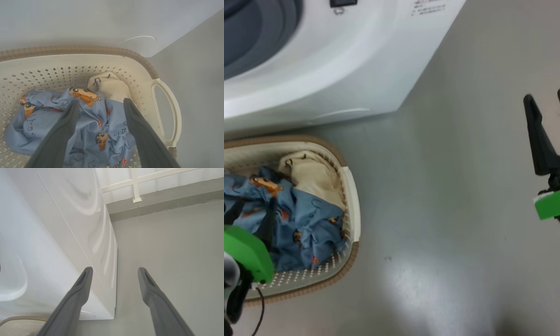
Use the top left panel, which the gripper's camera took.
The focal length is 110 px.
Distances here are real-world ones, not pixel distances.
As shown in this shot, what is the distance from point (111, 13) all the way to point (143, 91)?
0.144 m

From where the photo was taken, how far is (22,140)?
175mm

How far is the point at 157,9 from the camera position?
168 millimetres

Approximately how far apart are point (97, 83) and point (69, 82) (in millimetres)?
60

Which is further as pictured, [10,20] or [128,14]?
[128,14]

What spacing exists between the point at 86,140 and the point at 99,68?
0.151 meters

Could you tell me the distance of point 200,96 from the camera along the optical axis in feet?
1.439

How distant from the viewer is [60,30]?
155 mm

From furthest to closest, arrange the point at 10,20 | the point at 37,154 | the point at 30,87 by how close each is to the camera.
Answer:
the point at 30,87, the point at 10,20, the point at 37,154

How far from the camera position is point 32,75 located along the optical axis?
0.189m

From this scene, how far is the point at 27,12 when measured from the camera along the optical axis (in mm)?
116

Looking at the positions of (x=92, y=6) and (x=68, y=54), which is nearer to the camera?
(x=92, y=6)

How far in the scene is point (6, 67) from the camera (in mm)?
147

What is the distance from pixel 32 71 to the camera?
18.0cm

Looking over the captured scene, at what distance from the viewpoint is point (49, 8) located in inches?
4.74

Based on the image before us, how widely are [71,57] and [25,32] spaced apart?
67 millimetres

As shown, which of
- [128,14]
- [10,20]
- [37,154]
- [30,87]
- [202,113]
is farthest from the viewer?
[202,113]

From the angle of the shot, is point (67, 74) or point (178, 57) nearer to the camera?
point (67, 74)

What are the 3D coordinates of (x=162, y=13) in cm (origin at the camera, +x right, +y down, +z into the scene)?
(7.4, -10.5, 17.6)

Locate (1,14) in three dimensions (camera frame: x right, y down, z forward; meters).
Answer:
(-0.113, -0.072, 0.109)

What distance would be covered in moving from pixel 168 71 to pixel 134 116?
0.385 m

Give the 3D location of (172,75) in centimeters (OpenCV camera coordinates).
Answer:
(21.3, -3.1, 41.8)

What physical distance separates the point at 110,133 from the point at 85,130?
0.205ft
